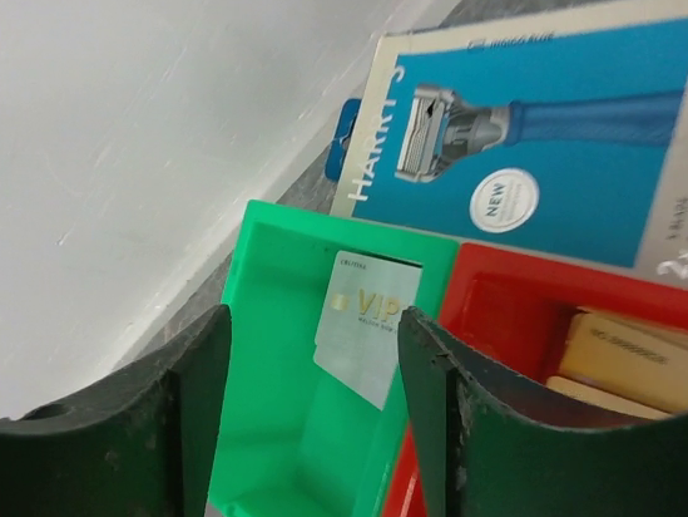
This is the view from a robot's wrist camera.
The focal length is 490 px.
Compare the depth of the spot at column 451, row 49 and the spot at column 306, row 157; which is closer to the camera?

the spot at column 451, row 49

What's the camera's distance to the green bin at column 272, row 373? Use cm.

roughly 26.4 centimeters

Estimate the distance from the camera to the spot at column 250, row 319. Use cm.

roughly 24.7 centimeters

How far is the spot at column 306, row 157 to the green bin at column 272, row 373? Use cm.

roughly 16.2 centimeters

